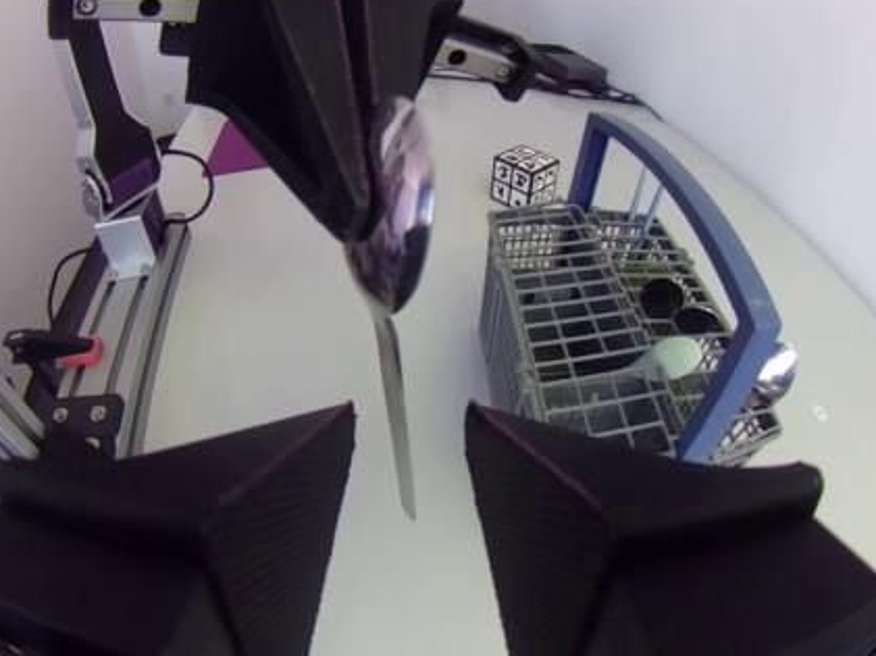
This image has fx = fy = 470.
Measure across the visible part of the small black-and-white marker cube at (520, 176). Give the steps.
Actual span ≈ 8.2 cm
Edges: (492, 174), (557, 179)
Span in pixels = √((557 − 492)² + (179 − 174)²) = 65 px
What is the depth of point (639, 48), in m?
0.888
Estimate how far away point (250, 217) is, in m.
0.572
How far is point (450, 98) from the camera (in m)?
0.896
